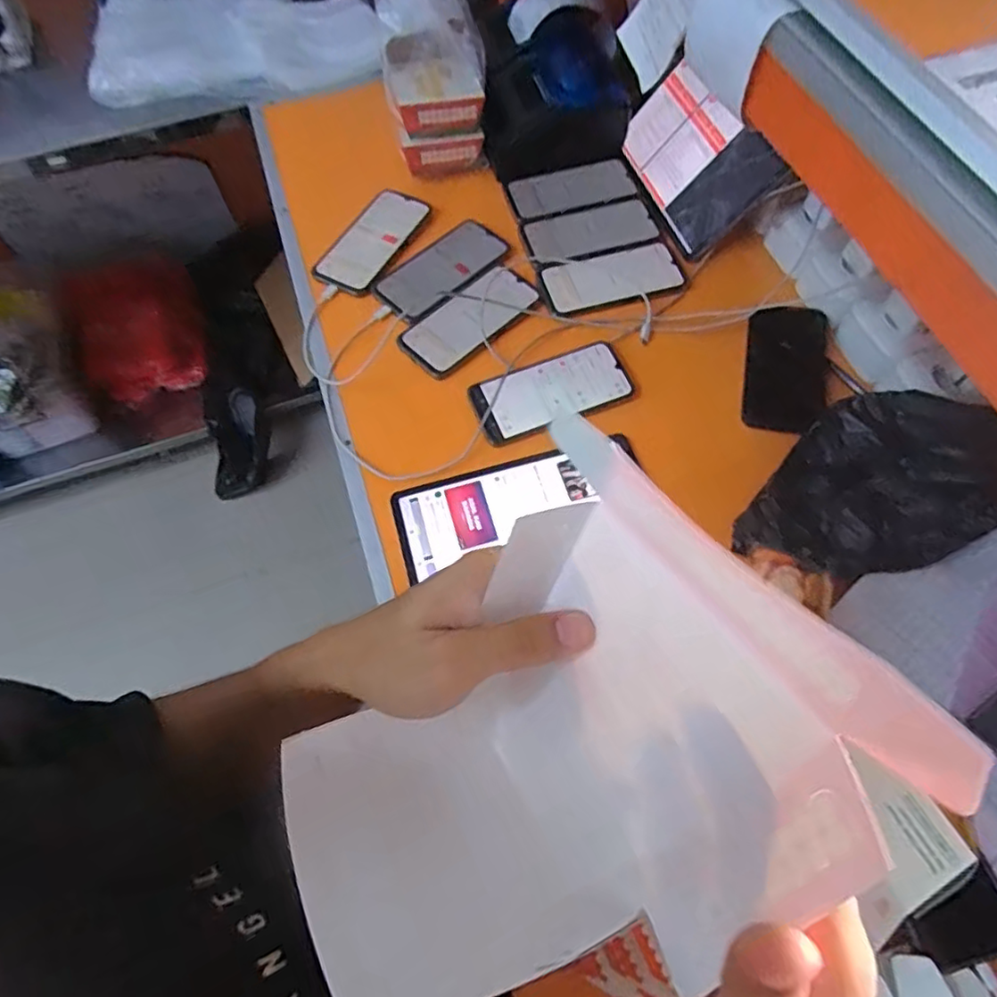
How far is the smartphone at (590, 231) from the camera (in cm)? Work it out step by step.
Edges: (527, 247), (652, 218)
Physical size across the line of sight ≈ 16.1 cm
Size in pixels = √((652 - 527)² + (247 - 218)²) = 128 px
Focal length ≈ 610 px
Depth = focal length × physical size / size in pixels = 610 × 16.1 / 128 = 76.7 cm
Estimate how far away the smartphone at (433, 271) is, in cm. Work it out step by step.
Edges: (390, 307), (494, 233)
Physical size across the line of sight ≈ 15.6 cm
Size in pixels = √((494 - 390)² + (307 - 233)²) = 128 px
Depth = focal length × physical size / size in pixels = 610 × 15.6 / 128 = 74.3 cm
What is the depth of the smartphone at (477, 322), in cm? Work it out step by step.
Edges: (415, 361), (524, 280)
Physical size across the line of sight ≈ 15.8 cm
Size in pixels = √((524 - 415)² + (361 - 280)²) = 136 px
Depth = focal length × physical size / size in pixels = 610 × 15.8 / 136 = 70.9 cm
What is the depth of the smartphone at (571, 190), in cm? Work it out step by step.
Edges: (510, 204), (631, 176)
Physical size across the line of sight ≈ 16.3 cm
Size in pixels = √((631 - 510)² + (204 - 176)²) = 124 px
Depth = focal length × physical size / size in pixels = 610 × 16.3 / 124 = 80.2 cm
